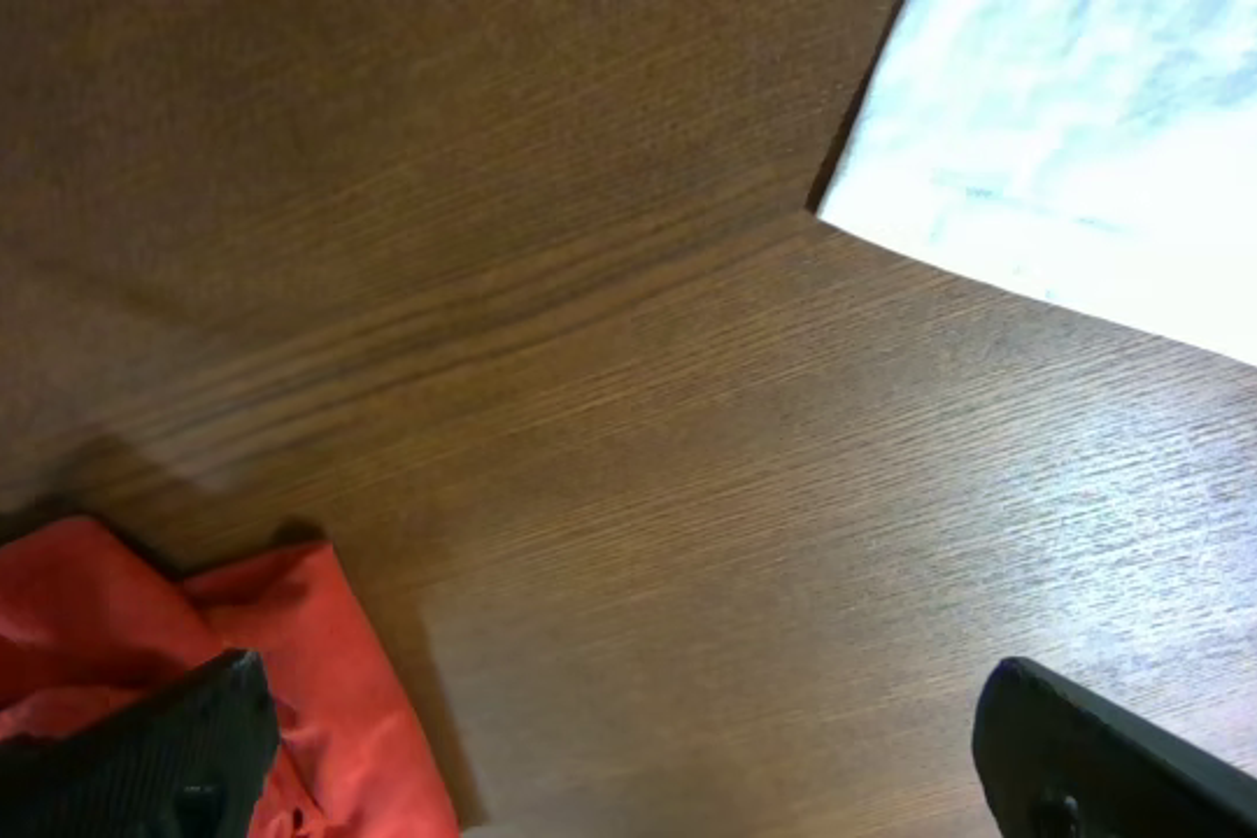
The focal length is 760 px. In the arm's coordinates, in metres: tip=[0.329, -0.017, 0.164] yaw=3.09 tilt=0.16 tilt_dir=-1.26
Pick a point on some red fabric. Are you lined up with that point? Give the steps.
Red fabric: at (38, 631)
Spot straight below the gripper: (655, 377)
Gap right in the image ~ -0.222 m
Gap up in the image ~ -0.092 m
Image right, in the arm's axes = (cos(yaw), sin(yaw)) = (cos(3.09), sin(3.09)) = (-0.999, 0.052)
Image up, in the arm's axes = (-sin(yaw), cos(yaw)) = (-0.052, -0.999)
Move = gap right * image right + gap up * image up = -0.222 * (-0.999, 0.052) + (-0.092) * (-0.052, -0.999) = (0.227, 0.080) m
Target = tip + move = (0.329, -0.017) + (0.227, 0.080) = (0.556, 0.063) m
Length of the move = sqrt(0.227**2 + 0.080**2) = 0.241 m
Lined up (within 0.02 m)? 0.241 >= 0.02, so no
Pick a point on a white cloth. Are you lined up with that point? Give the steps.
White cloth: at (1109, 154)
Spot straight below the gripper: (655, 377)
Gap right in the image ~ 0.138 m
Gap up in the image ~ 0.073 m
Image right, in the arm's axes = (cos(yaw), sin(yaw)) = (cos(3.09), sin(3.09)) = (-0.999, 0.052)
Image up, in the arm's axes = (-sin(yaw), cos(yaw)) = (-0.052, -0.999)
Move = gap right * image right + gap up * image up = 0.138 * (-0.999, 0.052) + 0.073 * (-0.052, -0.999) = (-0.142, -0.066) m
Target = tip + move = (0.329, -0.017) + (-0.142, -0.066) = (0.187, -0.083) m
Length of the move = sqrt((-0.142)**2 + (-0.066)**2) = 0.157 m
Lined up (within 0.02 m)? 0.157 >= 0.02, so no
